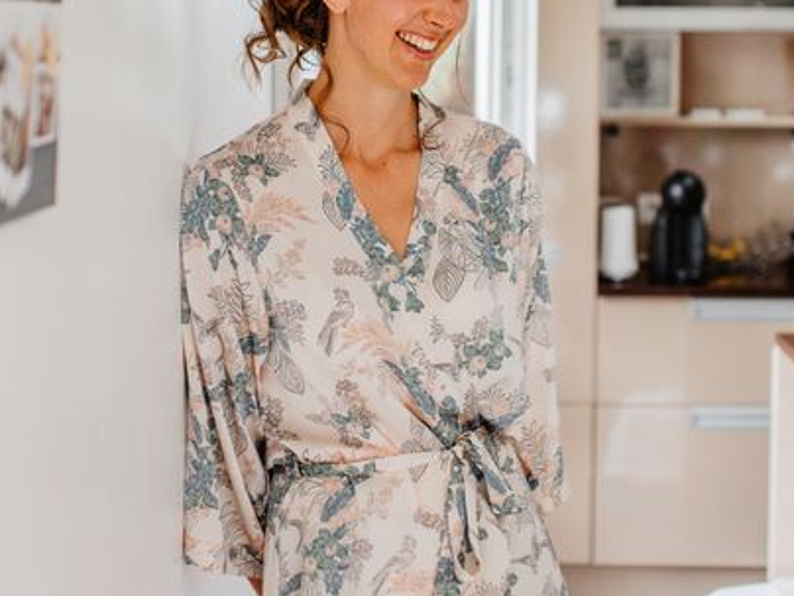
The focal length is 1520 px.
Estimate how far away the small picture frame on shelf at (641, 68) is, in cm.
470.3
